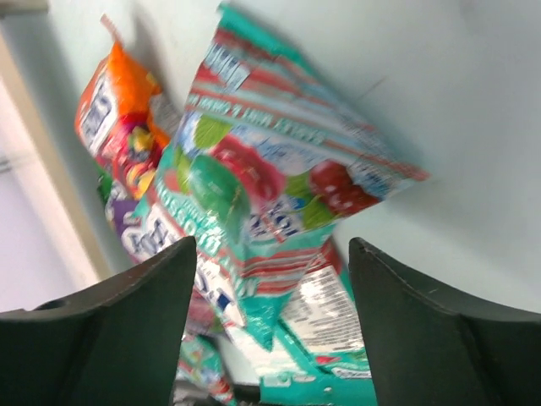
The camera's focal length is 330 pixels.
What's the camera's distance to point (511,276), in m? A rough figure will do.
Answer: 0.14 metres
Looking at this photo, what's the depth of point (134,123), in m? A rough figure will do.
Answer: 0.22 metres
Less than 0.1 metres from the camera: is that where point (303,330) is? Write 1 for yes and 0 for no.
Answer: 0
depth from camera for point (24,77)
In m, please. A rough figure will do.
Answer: 0.45 metres
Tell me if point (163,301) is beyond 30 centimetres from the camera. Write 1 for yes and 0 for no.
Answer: 0
